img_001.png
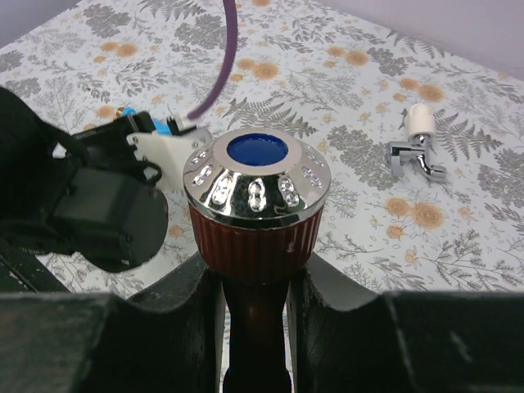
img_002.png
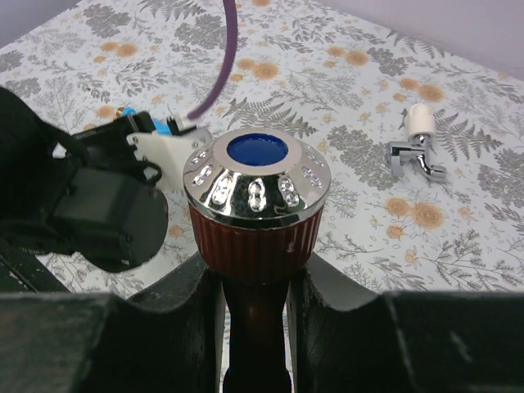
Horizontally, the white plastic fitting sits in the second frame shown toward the right.
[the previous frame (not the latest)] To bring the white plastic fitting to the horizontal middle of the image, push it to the left.
